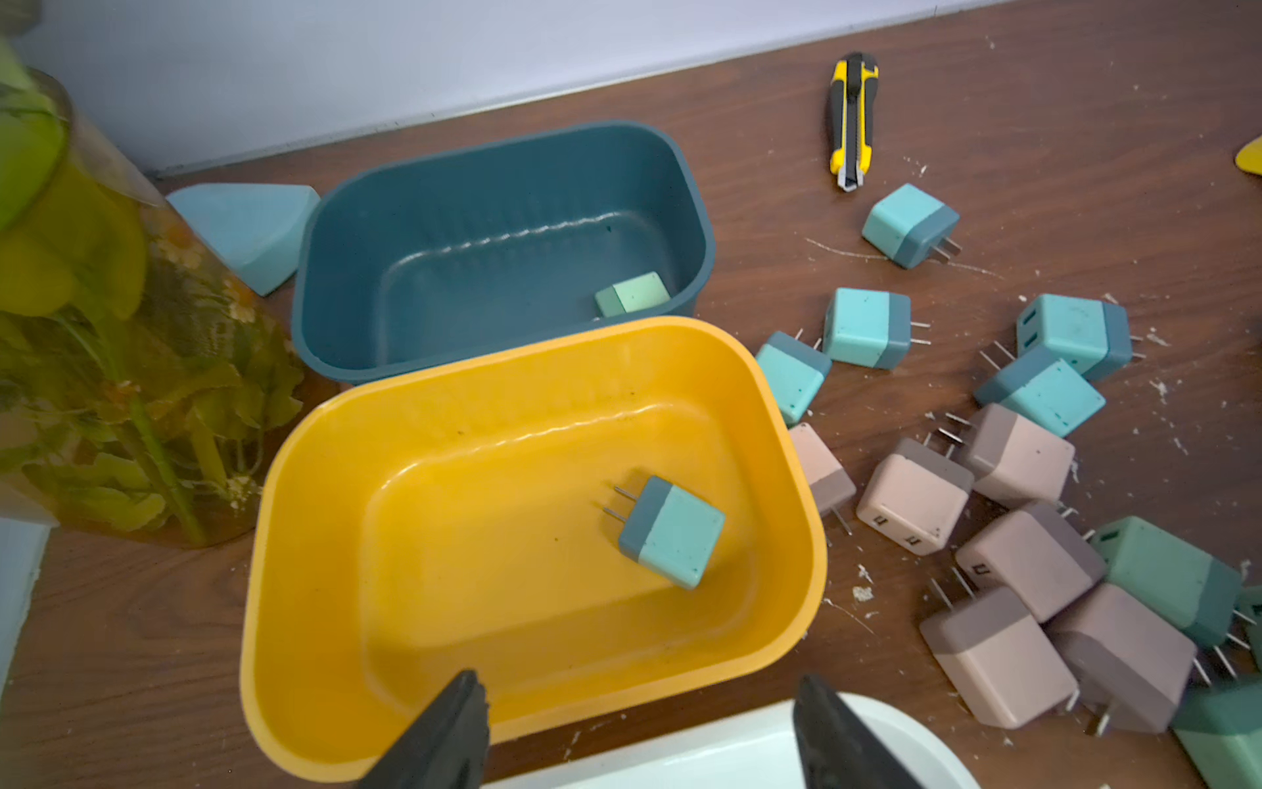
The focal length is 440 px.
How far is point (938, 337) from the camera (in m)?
0.299
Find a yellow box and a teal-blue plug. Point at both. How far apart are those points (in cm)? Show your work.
Yellow box: at (440, 560), depth ≈ 25.1 cm
Teal-blue plug: at (1080, 330), depth ≈ 26.5 cm
Offset across the image ≈ 39.8 cm
Depth offset = 26.5 - 25.1 = 1.4 cm
Total distance = √(offset across the image² + depth offset²) = √(39.8² + 1.4²) = 39.8 cm
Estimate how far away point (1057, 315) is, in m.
0.271
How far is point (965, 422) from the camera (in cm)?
25.6
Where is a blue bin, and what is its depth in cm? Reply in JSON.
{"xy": [462, 250], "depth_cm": 35.3}
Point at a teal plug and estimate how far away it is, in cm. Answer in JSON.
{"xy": [672, 530], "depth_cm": 22.4}
